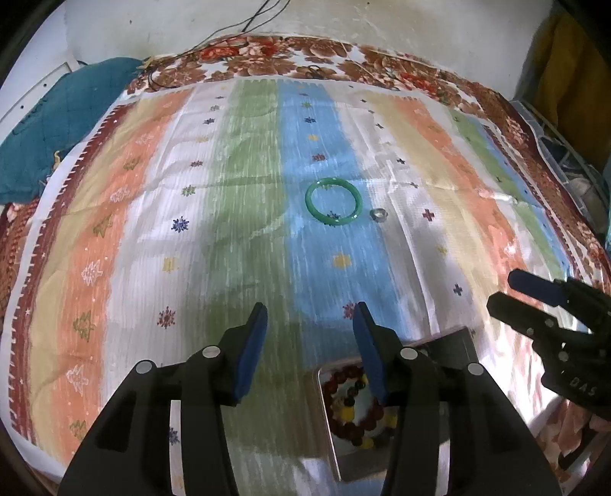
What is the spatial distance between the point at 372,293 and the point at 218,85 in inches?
23.42

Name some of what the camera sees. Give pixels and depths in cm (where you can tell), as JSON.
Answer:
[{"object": "yellow cloth", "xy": [565, 53]}, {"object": "metal tin", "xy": [451, 345], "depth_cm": 15.8}, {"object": "floral bedspread", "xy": [290, 57], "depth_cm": 56.0}, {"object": "small silver ring", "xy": [378, 214]}, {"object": "striped cloth", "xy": [190, 237], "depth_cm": 24.7}, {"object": "teal cushion", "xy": [41, 145]}]

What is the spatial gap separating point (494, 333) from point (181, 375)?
1.092 ft

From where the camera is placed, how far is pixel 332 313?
0.226m

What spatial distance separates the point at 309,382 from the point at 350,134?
39.0 cm

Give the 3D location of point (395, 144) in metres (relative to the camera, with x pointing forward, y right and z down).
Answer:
(0.387, 0.161, -0.201)

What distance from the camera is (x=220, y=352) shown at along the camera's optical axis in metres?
0.076

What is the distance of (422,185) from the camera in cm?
33.4

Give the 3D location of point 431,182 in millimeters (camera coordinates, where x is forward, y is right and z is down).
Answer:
(343, 203, -115)

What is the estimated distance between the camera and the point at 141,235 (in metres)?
0.235

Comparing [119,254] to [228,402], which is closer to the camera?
[228,402]

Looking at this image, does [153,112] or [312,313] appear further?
[153,112]

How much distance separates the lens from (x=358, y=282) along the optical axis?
248mm

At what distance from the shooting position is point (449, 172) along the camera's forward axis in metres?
0.371

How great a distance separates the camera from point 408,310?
23.6 cm

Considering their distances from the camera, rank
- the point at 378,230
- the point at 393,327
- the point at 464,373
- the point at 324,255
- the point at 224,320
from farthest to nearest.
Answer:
the point at 378,230
the point at 324,255
the point at 393,327
the point at 224,320
the point at 464,373

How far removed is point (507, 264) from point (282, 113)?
0.493 metres

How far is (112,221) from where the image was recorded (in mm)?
238
